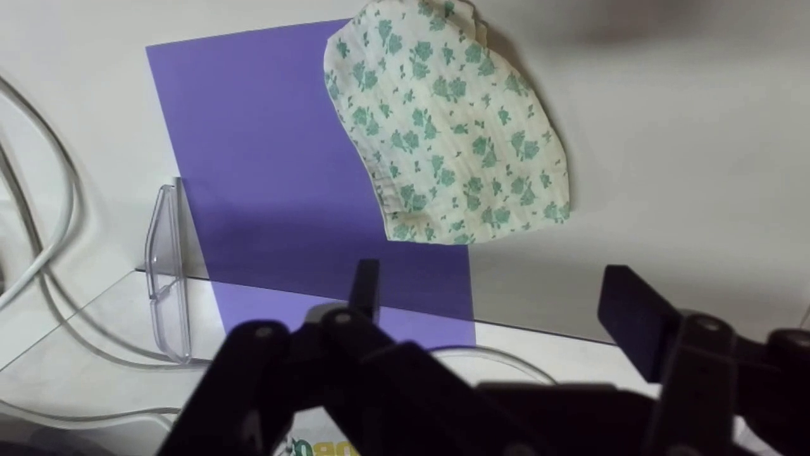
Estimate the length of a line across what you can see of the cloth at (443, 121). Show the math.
Physical size ≈ 15.5 cm
Endpoints: (360, 156), (529, 86)
Size in the image = √((529 − 360)² + (156 − 86)²) = 183 px
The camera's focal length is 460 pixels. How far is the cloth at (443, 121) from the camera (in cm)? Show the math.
Depth = focal length × physical size / size in the image = 460 × 15.5 / 183 = 39.0 cm
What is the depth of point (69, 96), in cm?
41.3
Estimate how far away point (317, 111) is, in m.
0.40
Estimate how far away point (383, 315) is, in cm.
46.5
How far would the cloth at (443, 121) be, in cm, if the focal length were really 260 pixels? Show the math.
Depth = focal length × physical size / size in the image = 260 × 15.5 / 183 = 22.0 cm
